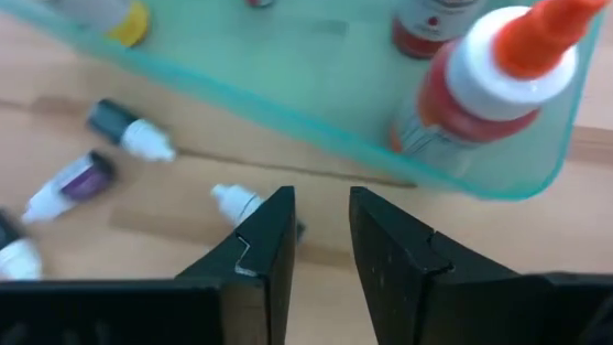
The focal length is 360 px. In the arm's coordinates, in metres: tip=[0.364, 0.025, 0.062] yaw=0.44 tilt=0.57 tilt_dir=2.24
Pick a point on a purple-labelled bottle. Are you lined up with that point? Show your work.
Purple-labelled bottle: at (79, 182)
Going straight down, the gripper lands at: (337, 210)
Gap right in the picture: about -0.126 m
Gap up in the picture: about 0.013 m
Picture right, in the arm's axes = (cos(yaw), sin(yaw)) = (cos(0.44), sin(0.44)) = (0.905, 0.426)
Picture up, in the arm's axes = (-sin(yaw), cos(yaw)) = (-0.426, 0.905)
Move = gap right * picture right + gap up * picture up = -0.126 * (0.905, 0.426) + 0.013 * (-0.426, 0.905) = (-0.120, -0.042) m
Goal = tip + move = (0.364, 0.025) + (-0.120, -0.042) = (0.244, -0.017) m
Length of the move = sqrt((-0.120)^2 + (-0.042)^2) = 0.127 m
Lined up (within 0.02 m)? 0.127 >= 0.02, so no
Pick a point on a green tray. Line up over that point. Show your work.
Green tray: at (274, 103)
Going straight down, the gripper lands at: (337, 210)
Gap right in the picture: about -0.033 m
Gap up in the picture: about 0.056 m
Picture right, in the arm's axes = (cos(yaw), sin(yaw)) = (cos(0.44), sin(0.44)) = (0.905, 0.426)
Picture up, in the arm's axes = (-sin(yaw), cos(yaw)) = (-0.426, 0.905)
Move = gap right * picture right + gap up * picture up = -0.033 * (0.905, 0.426) + 0.056 * (-0.426, 0.905) = (-0.054, 0.037) m
Goal = tip + move = (0.364, 0.025) + (-0.054, 0.037) = (0.310, 0.062) m
Length of the move = sqrt((-0.054)^2 + 0.037^2) = 0.065 m
Lined up already (within 0.02 m)? 0.065 >= 0.02, so no
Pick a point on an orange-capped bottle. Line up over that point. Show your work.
Orange-capped bottle: at (496, 64)
Going straight down, the gripper lands at: (337, 210)
Gap right in the picture: about 0.044 m
Gap up in the picture: about 0.035 m
Picture right, in the arm's axes = (cos(yaw), sin(yaw)) = (cos(0.44), sin(0.44)) = (0.905, 0.426)
Picture up, in the arm's axes = (-sin(yaw), cos(yaw)) = (-0.426, 0.905)
Move = gap right * picture right + gap up * picture up = 0.044 * (0.905, 0.426) + 0.035 * (-0.426, 0.905) = (0.025, 0.050) m
Goal = tip + move = (0.364, 0.025) + (0.025, 0.050) = (0.389, 0.075) m
Length of the move = sqrt(0.025^2 + 0.050^2) = 0.056 m
Lined up already (within 0.02 m)? 0.056 >= 0.02, so no
